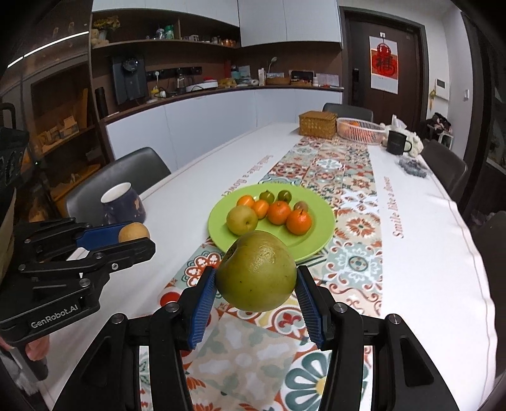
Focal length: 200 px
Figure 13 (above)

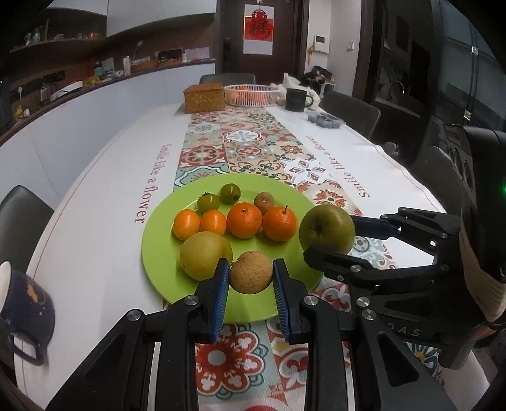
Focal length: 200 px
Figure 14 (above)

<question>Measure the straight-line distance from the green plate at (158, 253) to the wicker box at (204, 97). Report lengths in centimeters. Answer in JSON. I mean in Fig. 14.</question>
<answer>{"estimate_cm": 65.9}</answer>
